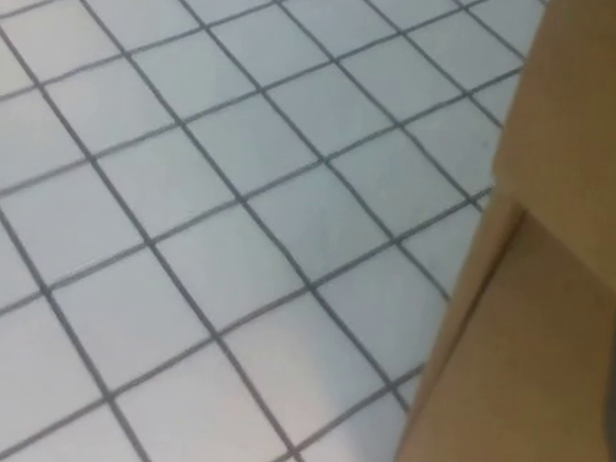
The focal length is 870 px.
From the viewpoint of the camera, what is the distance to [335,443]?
30.1 cm

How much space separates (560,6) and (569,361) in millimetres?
77

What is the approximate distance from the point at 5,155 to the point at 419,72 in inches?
7.69

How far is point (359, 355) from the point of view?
32.3 centimetres

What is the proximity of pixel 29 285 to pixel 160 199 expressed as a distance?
0.063 m

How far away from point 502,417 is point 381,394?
11.0 cm

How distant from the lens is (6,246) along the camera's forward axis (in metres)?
0.343

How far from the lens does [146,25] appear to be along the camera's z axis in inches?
17.10

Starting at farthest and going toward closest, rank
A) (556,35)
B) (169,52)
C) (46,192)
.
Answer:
(169,52) > (46,192) > (556,35)

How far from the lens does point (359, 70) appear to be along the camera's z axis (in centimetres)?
42.6

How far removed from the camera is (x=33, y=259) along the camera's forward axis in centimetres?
34.0

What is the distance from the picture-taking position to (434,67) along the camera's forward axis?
431 mm

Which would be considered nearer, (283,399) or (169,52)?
(283,399)

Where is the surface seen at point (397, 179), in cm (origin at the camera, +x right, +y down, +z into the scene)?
(3.9, -2.3, 38.0)

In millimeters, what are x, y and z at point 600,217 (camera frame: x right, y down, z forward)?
(49, -2, 145)

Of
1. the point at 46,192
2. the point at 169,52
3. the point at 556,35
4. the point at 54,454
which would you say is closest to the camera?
the point at 556,35

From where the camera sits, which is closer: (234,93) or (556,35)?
(556,35)

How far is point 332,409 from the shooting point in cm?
30.9

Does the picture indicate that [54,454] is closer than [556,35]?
No

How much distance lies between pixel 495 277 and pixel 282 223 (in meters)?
0.187

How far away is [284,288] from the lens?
0.340 m

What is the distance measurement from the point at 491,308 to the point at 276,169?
204 mm

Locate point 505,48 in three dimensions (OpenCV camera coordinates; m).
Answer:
(0.102, -0.094, 0.443)
